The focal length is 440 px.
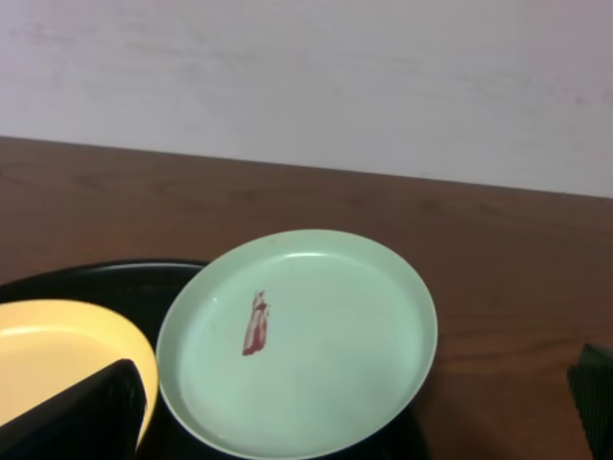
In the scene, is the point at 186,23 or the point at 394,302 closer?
the point at 394,302

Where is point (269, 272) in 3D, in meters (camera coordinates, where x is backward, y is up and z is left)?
(-0.366, -0.035, 0.029)

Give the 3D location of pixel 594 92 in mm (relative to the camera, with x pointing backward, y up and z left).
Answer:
(-528, 176, -370)

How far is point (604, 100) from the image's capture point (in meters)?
0.531

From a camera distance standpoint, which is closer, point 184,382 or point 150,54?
point 184,382

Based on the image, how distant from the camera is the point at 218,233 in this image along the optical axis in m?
0.466

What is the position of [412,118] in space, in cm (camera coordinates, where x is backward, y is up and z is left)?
(-57.2, 14.8, -14.1)

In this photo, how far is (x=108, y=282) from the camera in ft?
1.209

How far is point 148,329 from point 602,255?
0.479m

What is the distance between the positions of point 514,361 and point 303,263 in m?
0.185

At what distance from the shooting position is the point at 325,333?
0.324 meters

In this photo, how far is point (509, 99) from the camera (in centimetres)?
54.5

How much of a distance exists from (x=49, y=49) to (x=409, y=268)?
1.767ft

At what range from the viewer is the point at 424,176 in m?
0.612

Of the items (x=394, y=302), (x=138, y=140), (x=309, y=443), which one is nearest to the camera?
(x=309, y=443)

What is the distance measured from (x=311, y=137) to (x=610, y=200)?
0.446 metres

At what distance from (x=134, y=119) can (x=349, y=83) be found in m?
0.295

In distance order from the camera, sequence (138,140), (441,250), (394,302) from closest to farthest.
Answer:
(394,302) → (441,250) → (138,140)

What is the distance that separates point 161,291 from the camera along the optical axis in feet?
1.211

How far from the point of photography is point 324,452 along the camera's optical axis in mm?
230

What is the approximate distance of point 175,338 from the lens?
1.021ft

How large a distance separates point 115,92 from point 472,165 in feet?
1.612

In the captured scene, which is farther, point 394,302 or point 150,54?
point 150,54
